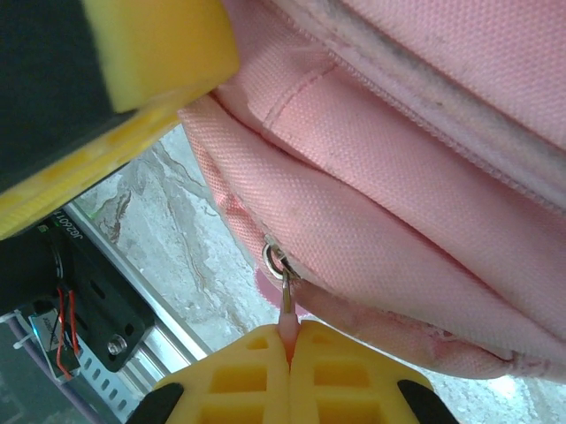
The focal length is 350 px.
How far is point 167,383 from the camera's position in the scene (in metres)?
0.06

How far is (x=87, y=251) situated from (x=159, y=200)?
0.08 m

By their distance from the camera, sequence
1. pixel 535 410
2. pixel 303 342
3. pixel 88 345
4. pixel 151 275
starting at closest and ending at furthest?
pixel 303 342
pixel 535 410
pixel 151 275
pixel 88 345

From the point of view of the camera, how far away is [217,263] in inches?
7.55

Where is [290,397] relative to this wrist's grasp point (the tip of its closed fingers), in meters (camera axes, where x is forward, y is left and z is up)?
(-0.034, 0.000, 0.003)

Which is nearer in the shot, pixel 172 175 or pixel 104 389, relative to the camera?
pixel 172 175

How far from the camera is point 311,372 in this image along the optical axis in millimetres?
66

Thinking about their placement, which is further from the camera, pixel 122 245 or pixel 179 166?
pixel 122 245

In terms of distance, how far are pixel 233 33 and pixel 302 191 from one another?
0.03m

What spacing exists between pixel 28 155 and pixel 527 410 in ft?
0.60

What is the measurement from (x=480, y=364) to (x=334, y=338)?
36 millimetres

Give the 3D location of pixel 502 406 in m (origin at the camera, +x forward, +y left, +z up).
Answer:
(0.142, -0.091, -0.081)

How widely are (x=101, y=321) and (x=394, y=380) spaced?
23.9 cm

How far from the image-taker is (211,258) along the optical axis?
193 mm

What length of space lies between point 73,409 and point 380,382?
0.35 m

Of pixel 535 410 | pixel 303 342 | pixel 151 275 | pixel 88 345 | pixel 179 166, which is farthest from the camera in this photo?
pixel 88 345

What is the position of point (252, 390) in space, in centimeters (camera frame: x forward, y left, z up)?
(6.9, 0.6, -3.6)

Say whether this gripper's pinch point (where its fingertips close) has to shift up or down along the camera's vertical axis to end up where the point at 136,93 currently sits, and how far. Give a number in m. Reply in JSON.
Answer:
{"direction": "up", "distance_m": 0.051}

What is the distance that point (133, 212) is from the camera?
0.21m

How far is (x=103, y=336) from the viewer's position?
0.808ft

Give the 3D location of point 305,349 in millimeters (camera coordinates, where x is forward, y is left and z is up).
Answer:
(76, -5, -30)

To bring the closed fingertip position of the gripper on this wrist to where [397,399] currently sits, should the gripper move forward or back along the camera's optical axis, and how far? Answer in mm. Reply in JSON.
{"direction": "back", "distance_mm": 36}

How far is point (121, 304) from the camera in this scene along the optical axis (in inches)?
8.93

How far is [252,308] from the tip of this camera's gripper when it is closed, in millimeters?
99

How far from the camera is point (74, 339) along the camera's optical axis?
24.4cm

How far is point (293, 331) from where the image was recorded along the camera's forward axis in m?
0.08

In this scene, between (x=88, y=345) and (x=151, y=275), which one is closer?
(x=151, y=275)
